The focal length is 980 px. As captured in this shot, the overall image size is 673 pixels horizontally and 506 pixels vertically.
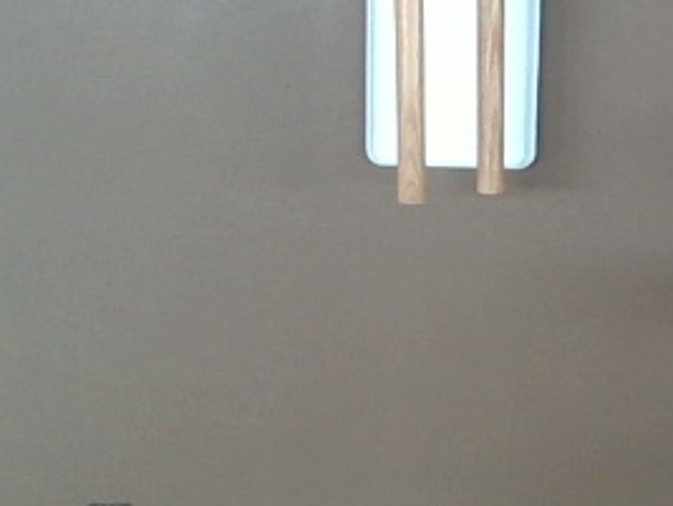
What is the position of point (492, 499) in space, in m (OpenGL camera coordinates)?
(0.106, -0.165, -0.656)

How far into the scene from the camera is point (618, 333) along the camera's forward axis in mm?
616

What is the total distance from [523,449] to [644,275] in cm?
14.2

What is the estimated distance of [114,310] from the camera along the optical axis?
0.675 metres

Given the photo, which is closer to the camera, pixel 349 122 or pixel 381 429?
pixel 349 122

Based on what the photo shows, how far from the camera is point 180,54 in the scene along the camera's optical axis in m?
0.629

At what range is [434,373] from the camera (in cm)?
64.4

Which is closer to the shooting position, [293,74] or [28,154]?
[293,74]

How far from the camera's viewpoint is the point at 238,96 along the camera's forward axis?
0.628 meters

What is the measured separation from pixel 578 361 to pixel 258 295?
0.213 metres

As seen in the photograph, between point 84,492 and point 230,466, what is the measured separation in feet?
0.342

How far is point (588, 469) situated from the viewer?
0.639m

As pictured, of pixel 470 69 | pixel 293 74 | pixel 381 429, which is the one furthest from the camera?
pixel 381 429

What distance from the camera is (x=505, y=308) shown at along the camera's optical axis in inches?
24.65

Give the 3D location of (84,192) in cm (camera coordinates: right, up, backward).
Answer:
(-16.0, 4.0, -66.0)

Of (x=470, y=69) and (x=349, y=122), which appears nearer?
(x=470, y=69)

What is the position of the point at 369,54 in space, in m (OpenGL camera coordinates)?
(0.021, 0.123, -0.601)

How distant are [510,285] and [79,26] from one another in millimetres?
317

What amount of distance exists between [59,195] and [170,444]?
0.181 metres

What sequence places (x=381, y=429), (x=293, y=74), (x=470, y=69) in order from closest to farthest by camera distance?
(x=470, y=69) < (x=293, y=74) < (x=381, y=429)

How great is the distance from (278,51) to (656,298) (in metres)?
0.286

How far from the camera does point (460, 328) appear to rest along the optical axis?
0.635 m

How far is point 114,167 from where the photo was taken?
653mm
